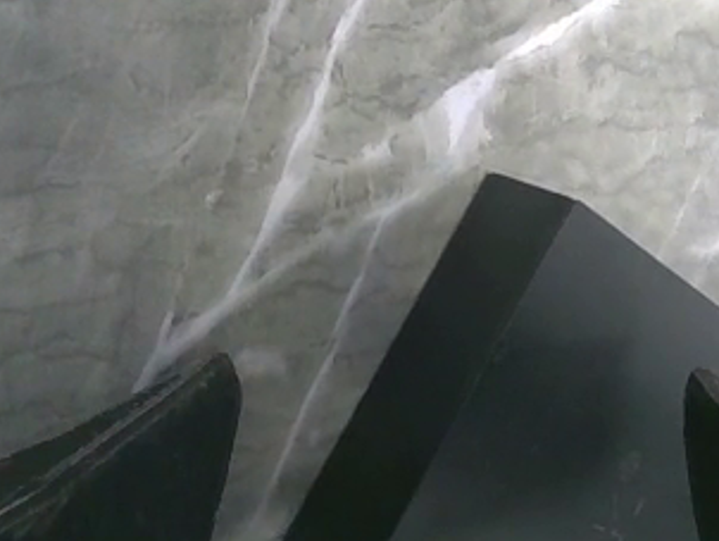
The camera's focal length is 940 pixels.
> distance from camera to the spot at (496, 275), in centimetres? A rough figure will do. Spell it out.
sixteen centimetres
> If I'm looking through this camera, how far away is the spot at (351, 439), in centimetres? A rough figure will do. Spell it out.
seventeen centimetres
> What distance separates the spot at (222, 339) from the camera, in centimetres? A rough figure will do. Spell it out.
sixteen centimetres
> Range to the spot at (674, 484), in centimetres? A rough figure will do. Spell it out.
eighteen centimetres
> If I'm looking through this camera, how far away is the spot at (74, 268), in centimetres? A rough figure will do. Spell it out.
fourteen centimetres
